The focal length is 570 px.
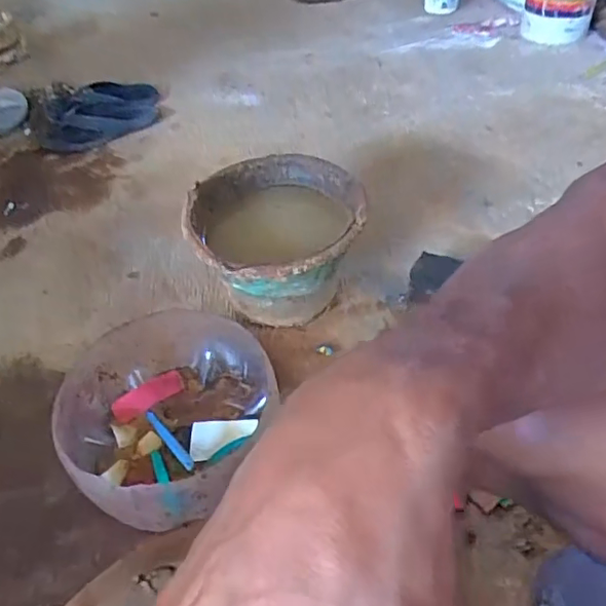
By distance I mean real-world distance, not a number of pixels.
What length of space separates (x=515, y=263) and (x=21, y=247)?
3.200ft

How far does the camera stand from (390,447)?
0.156 meters

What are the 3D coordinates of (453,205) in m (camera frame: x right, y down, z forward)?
(0.268, -0.173, 1.014)

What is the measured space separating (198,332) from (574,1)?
125.9cm

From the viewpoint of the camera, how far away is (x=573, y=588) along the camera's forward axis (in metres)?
0.533

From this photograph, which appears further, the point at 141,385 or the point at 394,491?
the point at 141,385

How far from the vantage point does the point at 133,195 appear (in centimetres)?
111.7

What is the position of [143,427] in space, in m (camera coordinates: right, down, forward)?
(-0.203, 0.158, 0.722)

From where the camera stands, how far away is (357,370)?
0.578 feet

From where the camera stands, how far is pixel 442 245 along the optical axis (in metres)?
0.955

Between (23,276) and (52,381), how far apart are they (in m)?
0.276

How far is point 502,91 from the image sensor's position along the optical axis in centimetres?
124.8

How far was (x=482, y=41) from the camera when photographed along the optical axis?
1.487 m

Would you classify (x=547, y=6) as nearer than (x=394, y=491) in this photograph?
No

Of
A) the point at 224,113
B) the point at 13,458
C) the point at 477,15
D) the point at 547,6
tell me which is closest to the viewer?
the point at 13,458

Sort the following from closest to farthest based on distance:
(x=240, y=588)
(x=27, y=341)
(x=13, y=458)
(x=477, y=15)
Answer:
(x=240, y=588) < (x=13, y=458) < (x=27, y=341) < (x=477, y=15)

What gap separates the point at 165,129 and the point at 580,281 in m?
1.226

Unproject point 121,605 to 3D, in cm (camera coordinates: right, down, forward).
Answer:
(-6.7, 11.2, 21.1)

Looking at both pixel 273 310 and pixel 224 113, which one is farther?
pixel 224 113

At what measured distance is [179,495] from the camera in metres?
0.554

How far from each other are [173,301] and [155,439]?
0.275m

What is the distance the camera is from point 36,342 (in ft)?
2.839

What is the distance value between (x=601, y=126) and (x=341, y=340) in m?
0.751
